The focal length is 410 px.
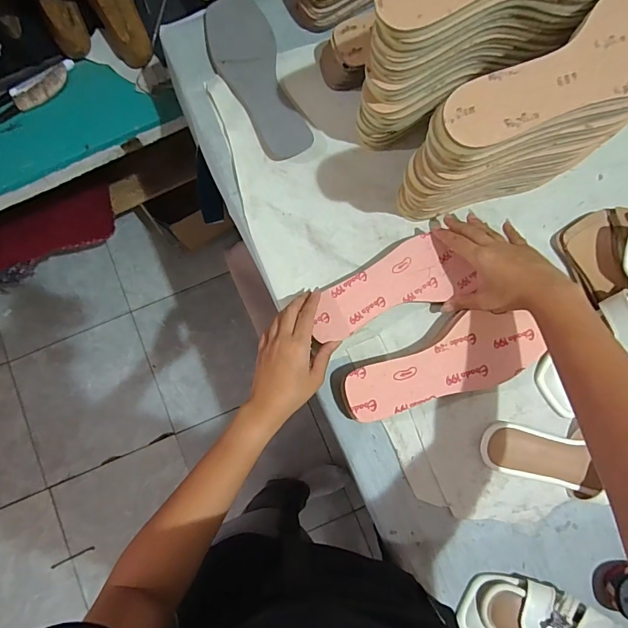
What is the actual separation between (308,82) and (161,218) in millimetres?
754

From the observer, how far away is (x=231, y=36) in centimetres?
53.7

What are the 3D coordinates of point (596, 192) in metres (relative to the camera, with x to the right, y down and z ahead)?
(0.355, -0.152, 0.532)

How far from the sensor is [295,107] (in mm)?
527

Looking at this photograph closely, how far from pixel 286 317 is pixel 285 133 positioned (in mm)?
243

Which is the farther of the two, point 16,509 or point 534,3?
point 16,509

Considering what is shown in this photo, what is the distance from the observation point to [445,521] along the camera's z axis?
17.86 inches

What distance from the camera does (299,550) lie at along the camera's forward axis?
0.385 m

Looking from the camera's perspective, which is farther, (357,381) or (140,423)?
(140,423)

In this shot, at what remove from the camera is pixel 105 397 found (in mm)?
1200

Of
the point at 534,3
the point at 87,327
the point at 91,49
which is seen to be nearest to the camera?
the point at 534,3

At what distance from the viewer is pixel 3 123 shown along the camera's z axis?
67.9cm

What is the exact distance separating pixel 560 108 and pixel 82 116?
0.710m

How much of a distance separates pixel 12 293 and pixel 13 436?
43.3 centimetres

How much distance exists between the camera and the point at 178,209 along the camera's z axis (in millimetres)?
1169

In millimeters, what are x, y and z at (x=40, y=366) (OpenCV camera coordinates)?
(-826, 158, 1202)

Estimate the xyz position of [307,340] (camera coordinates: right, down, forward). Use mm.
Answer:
(-7, 27, 412)

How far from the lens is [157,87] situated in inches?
27.67

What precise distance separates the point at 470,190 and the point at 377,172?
12.4 cm

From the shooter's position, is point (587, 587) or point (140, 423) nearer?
point (587, 587)

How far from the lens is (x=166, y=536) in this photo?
32.7 centimetres

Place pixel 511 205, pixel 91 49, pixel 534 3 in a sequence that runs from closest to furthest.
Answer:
pixel 534 3
pixel 511 205
pixel 91 49

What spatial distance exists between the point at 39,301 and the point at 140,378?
0.404m
